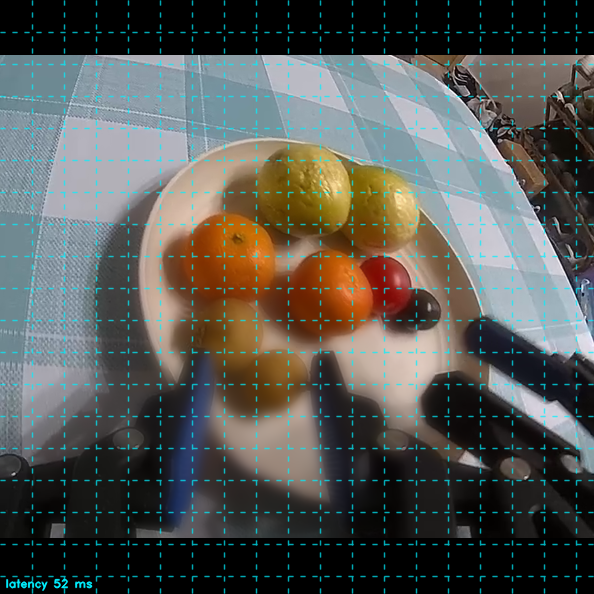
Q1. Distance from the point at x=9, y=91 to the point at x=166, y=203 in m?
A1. 0.143

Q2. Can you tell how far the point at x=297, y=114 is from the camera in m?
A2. 0.297

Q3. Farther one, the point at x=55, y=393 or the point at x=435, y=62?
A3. point at x=435, y=62

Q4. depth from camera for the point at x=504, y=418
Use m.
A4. 0.108

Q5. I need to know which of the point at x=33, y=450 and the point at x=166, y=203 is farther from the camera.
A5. point at x=166, y=203

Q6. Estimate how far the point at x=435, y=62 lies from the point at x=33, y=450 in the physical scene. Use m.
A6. 2.788

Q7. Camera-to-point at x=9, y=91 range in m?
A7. 0.181

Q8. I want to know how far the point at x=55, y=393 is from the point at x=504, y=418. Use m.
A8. 0.155

